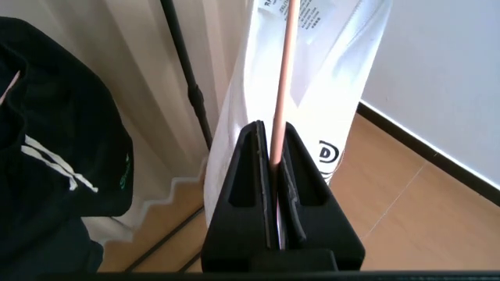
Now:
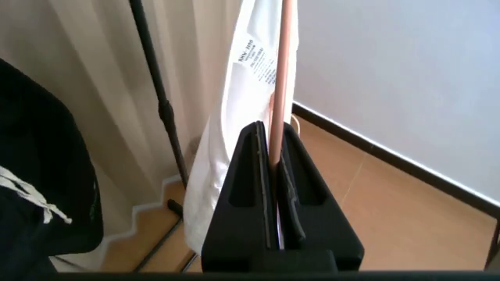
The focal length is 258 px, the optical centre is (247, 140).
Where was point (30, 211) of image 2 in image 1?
[58, 178]
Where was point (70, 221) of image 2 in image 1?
[96, 190]
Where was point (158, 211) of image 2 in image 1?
[195, 186]
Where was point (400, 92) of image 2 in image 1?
[484, 96]
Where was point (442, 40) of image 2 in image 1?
out of view
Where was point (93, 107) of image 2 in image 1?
[137, 83]
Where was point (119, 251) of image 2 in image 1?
[156, 216]
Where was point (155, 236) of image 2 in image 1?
[189, 208]
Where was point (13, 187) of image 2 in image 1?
[39, 157]
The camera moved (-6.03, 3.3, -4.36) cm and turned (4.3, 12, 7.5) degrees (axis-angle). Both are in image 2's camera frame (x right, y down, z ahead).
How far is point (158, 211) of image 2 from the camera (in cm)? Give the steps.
Match in image 1: (195, 186)
Lens distortion: small
With the camera's turn undone = (195, 186) rotated by (-4.3, -12, -7.5) degrees = (143, 221)
Disparity in x = 143 - 158 = -15 px
Pixels from centre = 143 - 247 = -104 px
Depth = (focal length × move right - pixels from centre × move ahead) / disparity = (258 × (-6.03) - (-104) × (-4.36)) / (-15) = (-1555.74 - 453.44) / (-15) = -2009.18 / (-15) = 133.9 cm
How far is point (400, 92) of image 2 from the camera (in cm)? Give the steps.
Match in image 1: (484, 96)
Lens distortion: small
With the camera's turn undone = (484, 96) rotated by (-4.3, -12, -7.5) degrees = (392, 98)
Disparity in x = 392 - 400 = -8 px, too small to triangulate
Depth ≈ 125.9 cm
